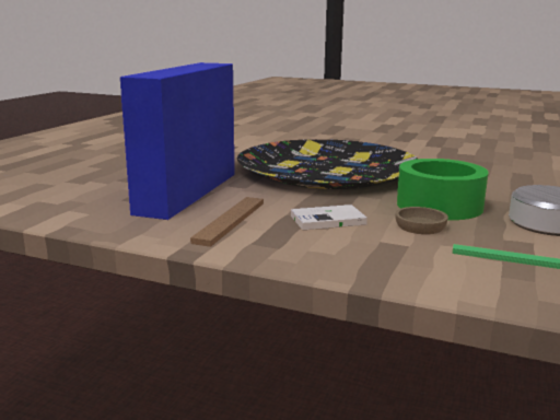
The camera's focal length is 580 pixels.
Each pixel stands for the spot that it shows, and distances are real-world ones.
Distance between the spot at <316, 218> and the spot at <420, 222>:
4.4 in
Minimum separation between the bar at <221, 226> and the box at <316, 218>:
1.8 in
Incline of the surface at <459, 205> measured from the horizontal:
90 degrees
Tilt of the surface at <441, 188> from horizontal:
90 degrees
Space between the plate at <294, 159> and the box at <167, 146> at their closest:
0.2 in
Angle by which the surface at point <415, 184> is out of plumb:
0 degrees
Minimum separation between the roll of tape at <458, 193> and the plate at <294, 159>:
0.8 in
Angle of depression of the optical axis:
19 degrees
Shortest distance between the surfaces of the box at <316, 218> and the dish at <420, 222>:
1.2 in
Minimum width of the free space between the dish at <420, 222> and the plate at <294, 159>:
3.6 in
